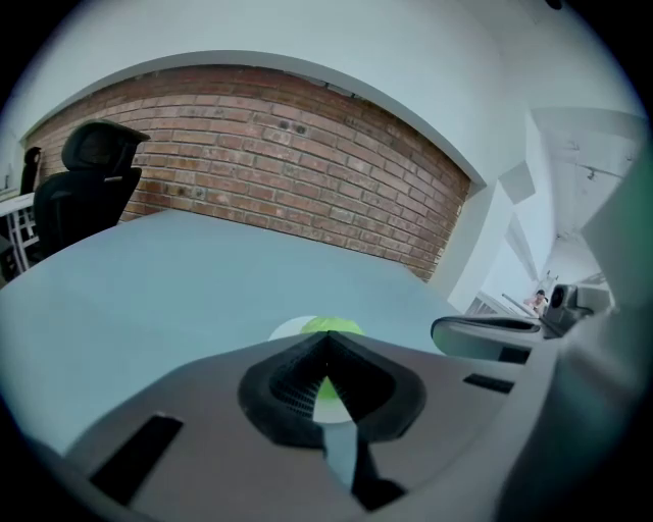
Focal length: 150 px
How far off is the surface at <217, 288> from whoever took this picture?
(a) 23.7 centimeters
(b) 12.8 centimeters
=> (a) 23.7 centimeters
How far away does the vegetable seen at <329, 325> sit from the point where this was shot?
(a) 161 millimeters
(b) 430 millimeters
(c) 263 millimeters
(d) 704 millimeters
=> (a) 161 millimeters
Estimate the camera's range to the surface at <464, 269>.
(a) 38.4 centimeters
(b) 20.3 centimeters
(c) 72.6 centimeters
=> (c) 72.6 centimeters
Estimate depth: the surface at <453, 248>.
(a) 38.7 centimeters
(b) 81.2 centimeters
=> (b) 81.2 centimeters
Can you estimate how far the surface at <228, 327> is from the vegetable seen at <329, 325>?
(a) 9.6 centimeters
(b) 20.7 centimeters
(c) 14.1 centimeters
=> (c) 14.1 centimeters
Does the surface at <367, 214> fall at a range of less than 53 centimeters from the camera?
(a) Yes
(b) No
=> (b) No
